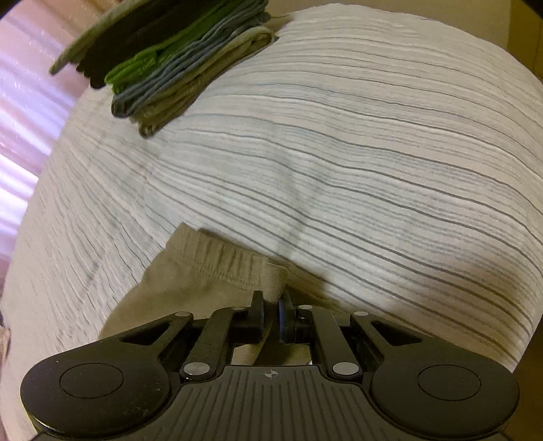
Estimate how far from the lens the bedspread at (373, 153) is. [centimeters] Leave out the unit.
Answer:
18.5
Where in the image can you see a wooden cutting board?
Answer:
Wooden cutting board not found.
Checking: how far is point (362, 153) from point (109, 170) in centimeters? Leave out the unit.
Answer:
45.9
